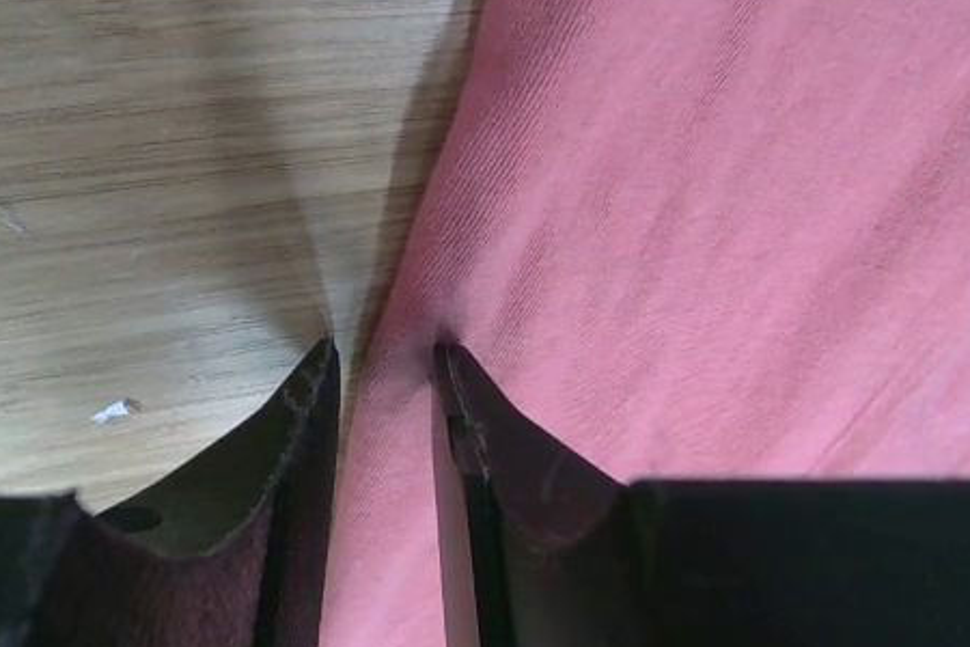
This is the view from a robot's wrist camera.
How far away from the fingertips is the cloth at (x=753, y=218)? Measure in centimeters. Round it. 7cm.
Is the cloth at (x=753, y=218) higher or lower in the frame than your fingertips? Higher.
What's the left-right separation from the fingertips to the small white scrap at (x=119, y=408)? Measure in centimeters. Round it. 5cm to the left.
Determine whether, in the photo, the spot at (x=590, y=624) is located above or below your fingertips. Below.
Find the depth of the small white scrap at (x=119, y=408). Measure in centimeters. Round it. 14cm.
